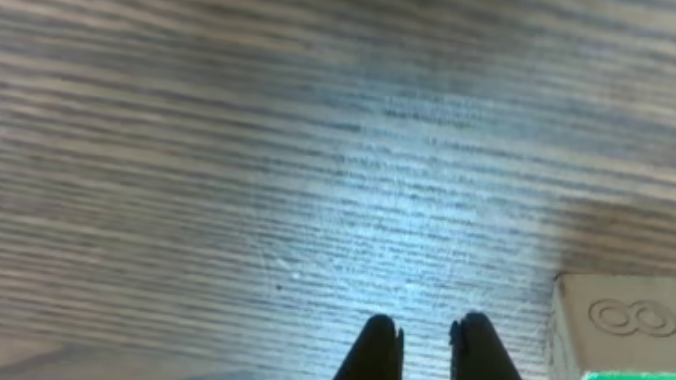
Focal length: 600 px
Say which is nearer to the lens: pixel (332, 54) or pixel (258, 288). Answer: pixel (332, 54)
Is pixel (249, 43) farther from the camera than pixel (308, 227), or is it the other way around? Answer: pixel (308, 227)
Is pixel (236, 65) less than 2.1 in out from the lens? Answer: No.
How far is pixel (510, 62) from where the picture was taken? Give it in inches. A rough figure will do. Answer: 5
How far away from the viewer does pixel (386, 49) sit? Give it in inches. A rough figure will do. Answer: 5
Pixel (258, 288) is how far from pixel (386, 49)? Give it in inches. A rough figure will do. Answer: 3
Can you estimate how far pixel (510, 62) is from pixel (249, 43)? Give it in inches. A rough figure will do. Answer: 2
